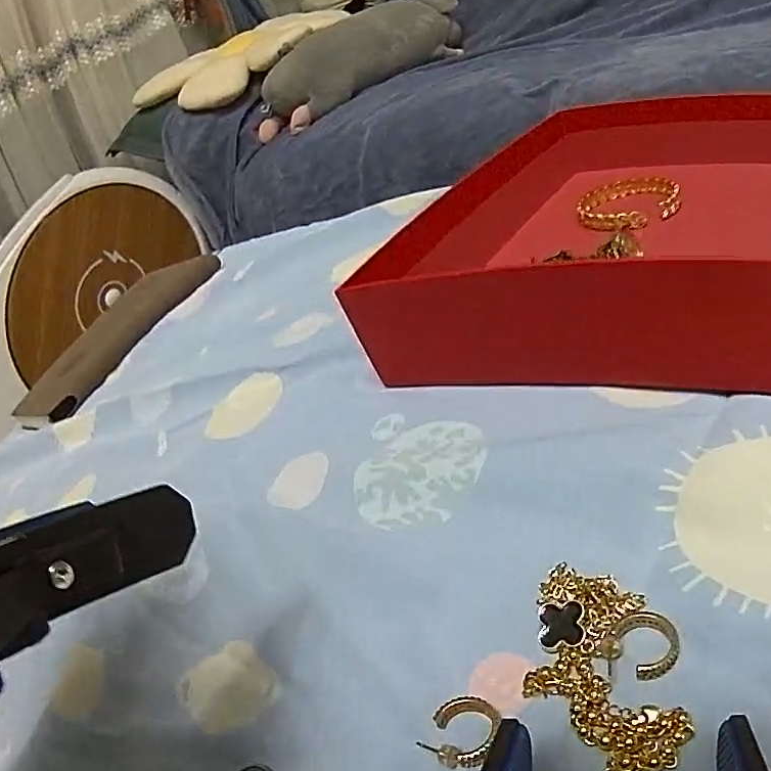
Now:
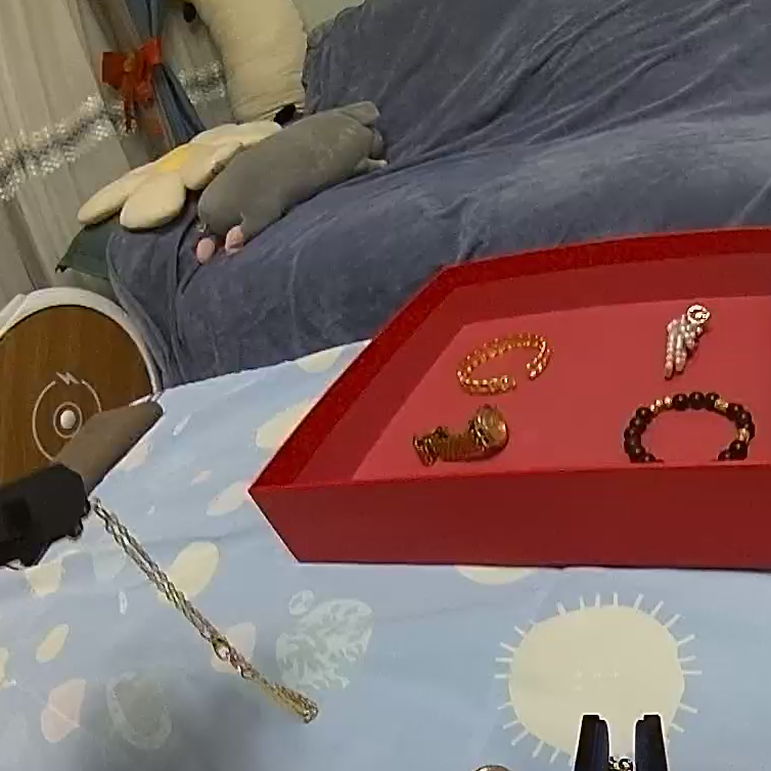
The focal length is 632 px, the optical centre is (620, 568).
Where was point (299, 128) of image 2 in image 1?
[372, 13]
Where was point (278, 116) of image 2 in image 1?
[348, 6]
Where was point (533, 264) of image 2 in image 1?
[660, 112]
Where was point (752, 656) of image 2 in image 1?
out of view
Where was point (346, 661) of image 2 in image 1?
[449, 489]
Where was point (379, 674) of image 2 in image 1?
[494, 504]
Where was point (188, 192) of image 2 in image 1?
[251, 74]
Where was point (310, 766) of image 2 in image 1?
[394, 616]
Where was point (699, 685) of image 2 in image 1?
out of view
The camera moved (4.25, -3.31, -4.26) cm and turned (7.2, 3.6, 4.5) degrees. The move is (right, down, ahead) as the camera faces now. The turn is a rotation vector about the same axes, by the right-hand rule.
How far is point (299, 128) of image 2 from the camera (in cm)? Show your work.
Match in image 1: (372, 13)
Lens distortion: too large to triangulate
Depth by eye ≈ 92.8 cm
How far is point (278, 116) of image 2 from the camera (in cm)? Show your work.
Match in image 1: (348, 6)
Lens distortion: too large to triangulate
Depth by eye ≈ 121.9 cm
